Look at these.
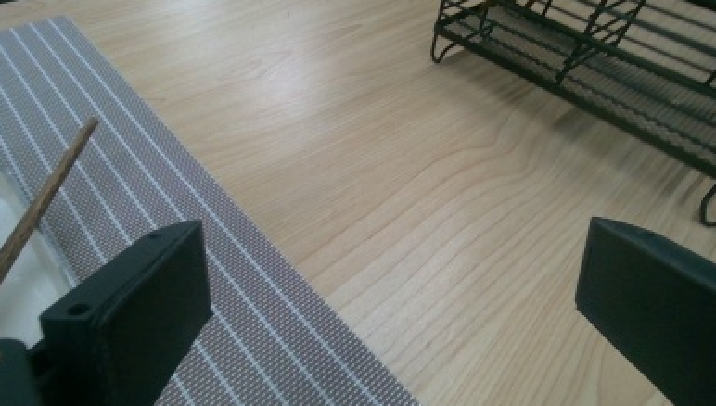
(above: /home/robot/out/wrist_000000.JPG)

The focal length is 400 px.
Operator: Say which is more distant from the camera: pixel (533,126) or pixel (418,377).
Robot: I'd go with pixel (533,126).
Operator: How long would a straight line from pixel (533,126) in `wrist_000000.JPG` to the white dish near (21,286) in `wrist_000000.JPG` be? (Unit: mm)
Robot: 297 mm or so.
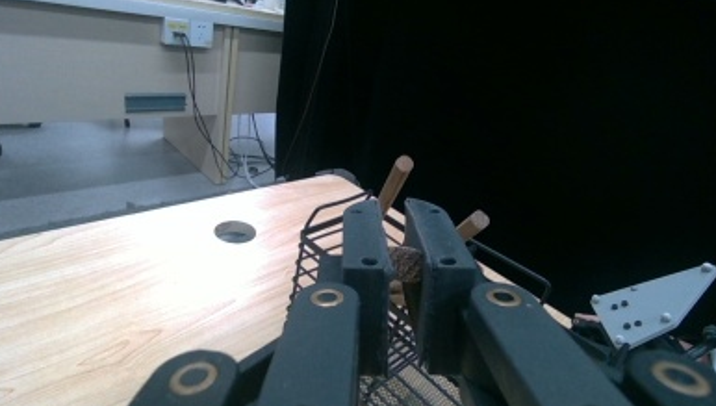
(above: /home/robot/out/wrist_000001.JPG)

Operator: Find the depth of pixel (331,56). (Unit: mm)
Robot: About 1459 mm from the camera.
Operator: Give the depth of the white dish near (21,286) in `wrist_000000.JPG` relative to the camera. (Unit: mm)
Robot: It's roughly 168 mm from the lens.
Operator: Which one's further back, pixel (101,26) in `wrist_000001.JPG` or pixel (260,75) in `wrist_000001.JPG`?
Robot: I'd go with pixel (260,75) in `wrist_000001.JPG`.
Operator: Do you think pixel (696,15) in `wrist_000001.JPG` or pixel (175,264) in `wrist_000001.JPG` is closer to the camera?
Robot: The closer one is pixel (175,264) in `wrist_000001.JPG`.
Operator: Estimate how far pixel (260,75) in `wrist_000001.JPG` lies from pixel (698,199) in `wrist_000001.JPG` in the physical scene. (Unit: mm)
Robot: Estimated: 1511 mm.
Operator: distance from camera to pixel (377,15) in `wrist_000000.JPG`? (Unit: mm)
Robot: Estimated at 359 mm.
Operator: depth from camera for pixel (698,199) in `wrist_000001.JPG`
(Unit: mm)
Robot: That's 939 mm.
